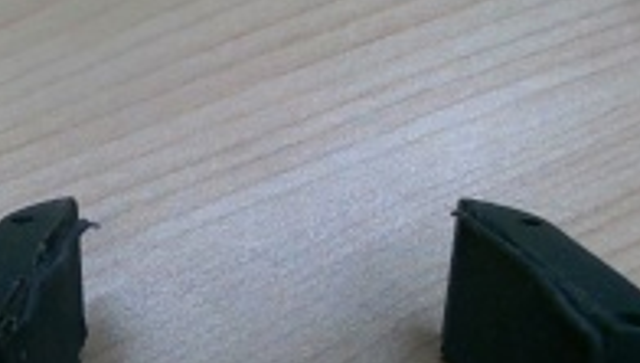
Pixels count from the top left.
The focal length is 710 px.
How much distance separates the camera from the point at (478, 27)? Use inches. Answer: ~6.0 inches.
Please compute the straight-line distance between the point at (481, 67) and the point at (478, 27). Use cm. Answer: ~1.1 centimetres.
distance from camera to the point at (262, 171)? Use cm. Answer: ~12.6 centimetres.
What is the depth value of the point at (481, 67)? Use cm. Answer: ~14.6 centimetres.
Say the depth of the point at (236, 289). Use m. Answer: ~0.113 metres.
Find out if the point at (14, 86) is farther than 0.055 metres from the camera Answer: Yes.
